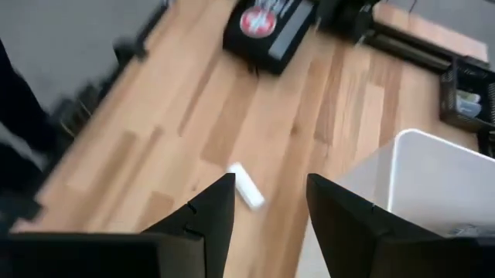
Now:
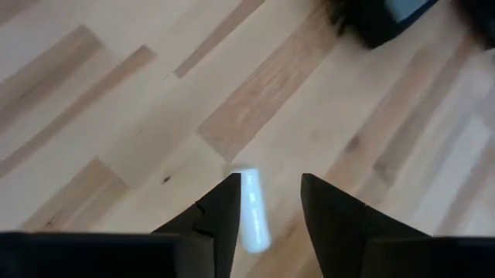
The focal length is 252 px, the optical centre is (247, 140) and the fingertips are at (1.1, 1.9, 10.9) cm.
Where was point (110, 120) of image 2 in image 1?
[153, 171]
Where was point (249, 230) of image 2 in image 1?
[249, 197]
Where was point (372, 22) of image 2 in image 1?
[268, 63]
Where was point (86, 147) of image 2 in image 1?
[145, 188]
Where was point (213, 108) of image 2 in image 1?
[204, 143]
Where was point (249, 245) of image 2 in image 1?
[251, 203]
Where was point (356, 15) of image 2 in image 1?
[259, 63]
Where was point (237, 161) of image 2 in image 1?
[229, 164]
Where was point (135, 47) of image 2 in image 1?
[152, 129]
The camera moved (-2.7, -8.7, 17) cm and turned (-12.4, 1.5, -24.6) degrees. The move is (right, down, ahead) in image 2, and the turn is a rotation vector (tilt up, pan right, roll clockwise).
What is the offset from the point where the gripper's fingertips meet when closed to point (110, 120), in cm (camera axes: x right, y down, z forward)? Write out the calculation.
Same point in image 1: (153, 171)
Lens distortion: small
Corrected for the turn = (153, 171) rotated by (12.4, -1.5, 24.6) degrees = (151, 73)
Disparity in y = 73 - 120 = -47 px
Pixels from centre = 73 - 140 = -67 px
Depth = (focal length * move down - pixels from centre * move ahead) / disparity = (252 * (-8.7) - (-67) * 17) / (-47) = (-2192.4 - (-1139)) / (-47) = -1053.4 / (-47) = 22.4 cm
Right of the camera = (x - centre x) * depth / focal length = (110 - 247) * 22.4 / 252 = -12.2 cm
Down from the camera = (y - centre y) * depth / focal length = (120 - 140) * 22.4 / 252 = -1.8 cm
From the fingertips = (right, down, depth) - fingertips = (-12.2, -1.8, 22.4) - (1.1, 1.9, 10.9) = (-13.3, -3.7, 11.5) cm
Between the fingers? no
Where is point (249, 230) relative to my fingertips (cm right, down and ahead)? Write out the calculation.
Same point in image 1: (249, 197)
Lens distortion: small
Corrected for the turn = (249, 197) rotated by (12.4, -1.5, 24.6) degrees = (231, 138)
Disparity in y = 138 - 230 = -92 px
Pixels from centre = 138 - 140 = -2 px
Depth = (focal length * move down - pixels from centre * move ahead) / disparity = (252 * (-8.7) - (-2) * 17) / (-92) = (-2192.4 - (-34)) / (-92) = -2158.4 / (-92) = 23.5 cm
Right of the camera = (x - centre x) * depth / focal length = (249 - 247) * 23.5 / 252 = 0.2 cm
Down from the camera = (y - centre y) * depth / focal length = (230 - 140) * 23.5 / 252 = 8.4 cm
From the fingertips = (right, down, depth) - fingertips = (0.2, 8.4, 23.5) - (1.1, 1.9, 10.9) = (-0.9, 6.5, 12.6) cm
Between the fingers? no
